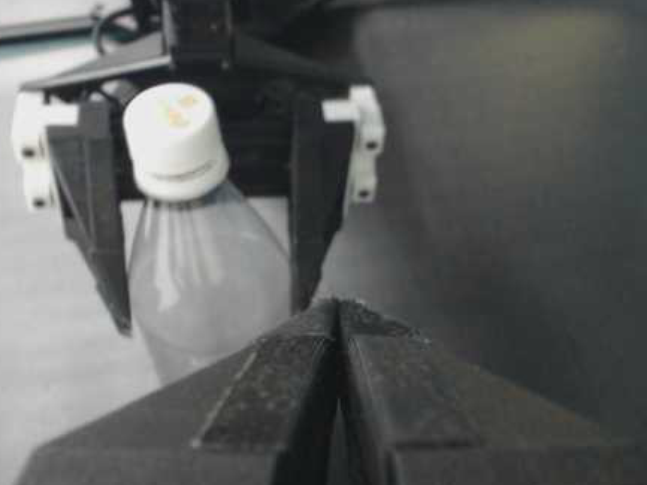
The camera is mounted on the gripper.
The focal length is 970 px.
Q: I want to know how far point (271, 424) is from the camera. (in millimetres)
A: Approximately 96 millimetres.
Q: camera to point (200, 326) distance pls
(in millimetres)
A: Approximately 388 millimetres.
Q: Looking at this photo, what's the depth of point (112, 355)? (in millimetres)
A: Approximately 520 millimetres.
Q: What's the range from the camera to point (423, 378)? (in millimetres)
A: Approximately 109 millimetres.
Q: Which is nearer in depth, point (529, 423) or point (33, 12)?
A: Point (529, 423).
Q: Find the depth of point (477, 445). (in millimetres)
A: Approximately 88 millimetres.
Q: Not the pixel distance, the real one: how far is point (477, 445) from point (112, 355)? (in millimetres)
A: Approximately 452 millimetres.
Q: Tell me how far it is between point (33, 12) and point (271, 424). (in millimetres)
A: Approximately 796 millimetres.
